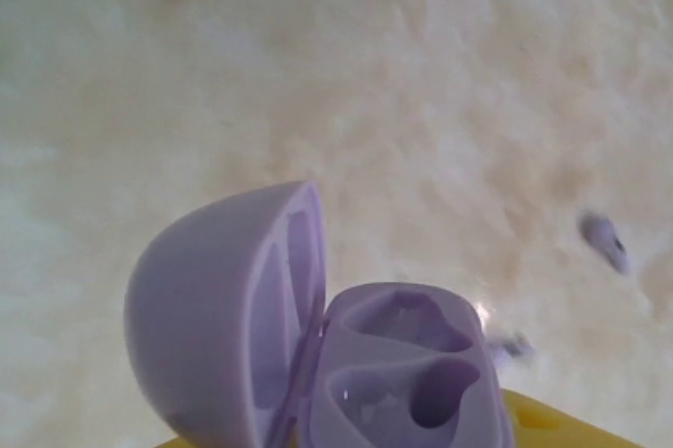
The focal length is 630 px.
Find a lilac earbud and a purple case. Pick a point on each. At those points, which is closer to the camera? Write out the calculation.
Lilac earbud: at (597, 228), depth ≈ 33.1 cm
Purple case: at (383, 383), depth ≈ 6.7 cm
Depths: 6.7 < 33.1
Closer: purple case
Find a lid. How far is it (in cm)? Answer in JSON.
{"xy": [228, 284], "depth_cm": 5.4}
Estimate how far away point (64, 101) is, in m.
0.232
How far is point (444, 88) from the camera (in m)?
0.309
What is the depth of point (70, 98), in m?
0.233
